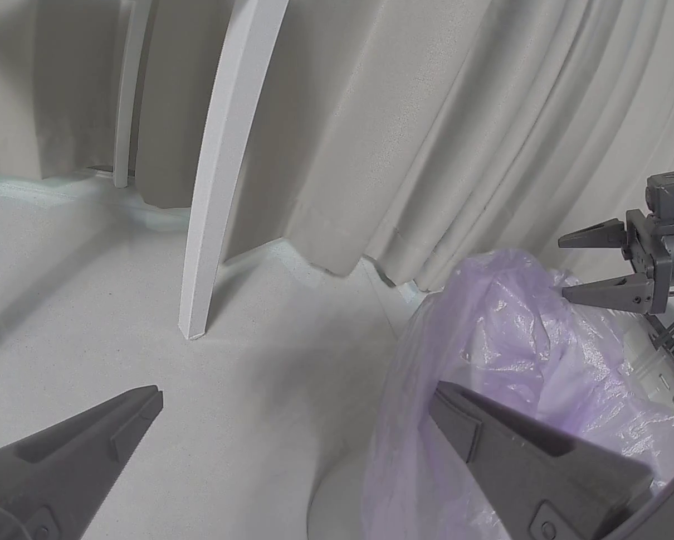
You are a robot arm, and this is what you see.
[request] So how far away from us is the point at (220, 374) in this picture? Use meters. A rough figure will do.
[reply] 0.31 m
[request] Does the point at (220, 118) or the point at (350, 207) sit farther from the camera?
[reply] the point at (350, 207)
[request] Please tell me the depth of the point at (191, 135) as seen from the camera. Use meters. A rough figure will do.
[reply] 0.38 m
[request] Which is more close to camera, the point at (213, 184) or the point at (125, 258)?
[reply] the point at (213, 184)
